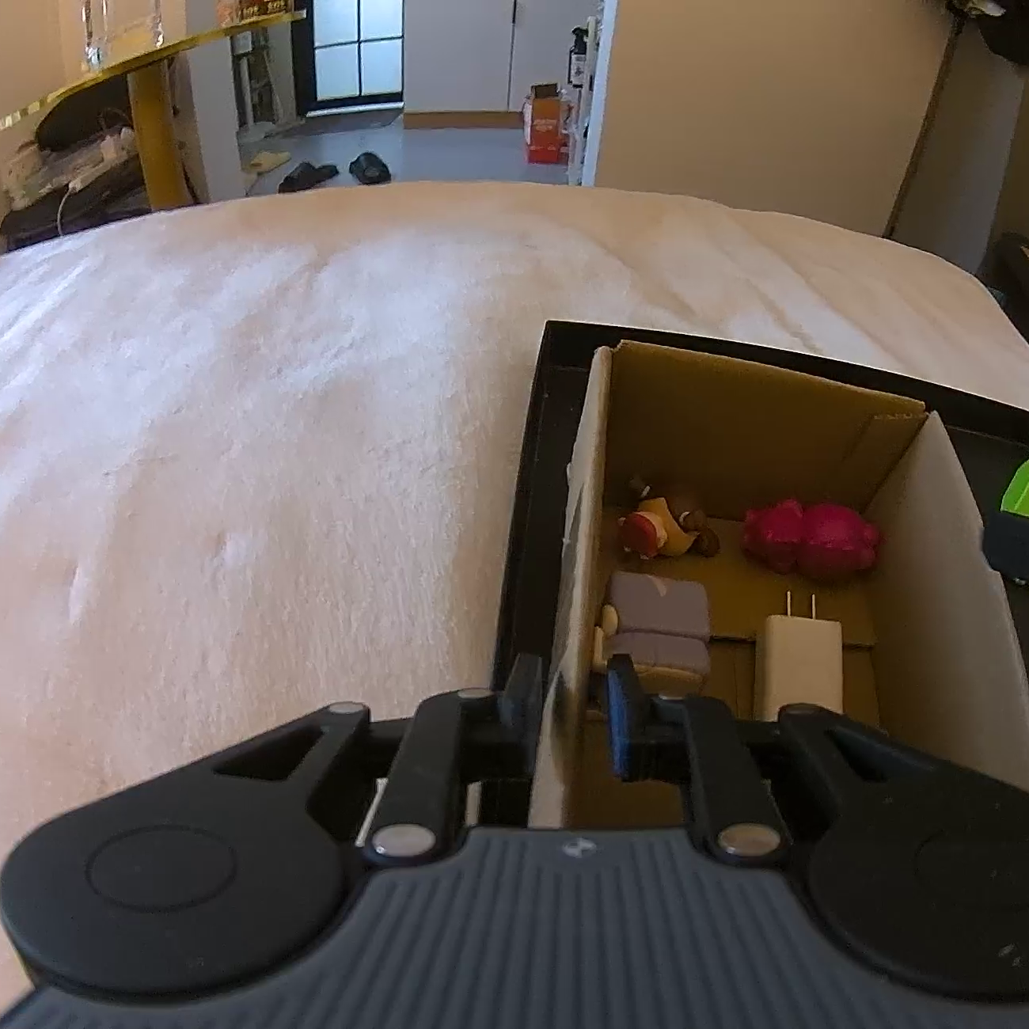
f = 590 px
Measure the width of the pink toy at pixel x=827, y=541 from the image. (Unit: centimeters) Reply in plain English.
A grasp on the pink toy at pixel x=827, y=541 requires a jaw opening of about 3.3 centimeters.

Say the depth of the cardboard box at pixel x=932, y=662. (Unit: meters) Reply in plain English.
The cardboard box at pixel x=932, y=662 lies at roughly 0.206 meters from the camera.

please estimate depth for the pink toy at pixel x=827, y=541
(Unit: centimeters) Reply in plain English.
From the viewpoint of this photo, the pink toy at pixel x=827, y=541 is 25.3 centimeters away.

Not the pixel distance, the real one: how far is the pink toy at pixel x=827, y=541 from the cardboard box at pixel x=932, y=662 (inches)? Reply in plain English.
distance from the pink toy at pixel x=827, y=541 to the cardboard box at pixel x=932, y=662 is roughly 3.0 inches

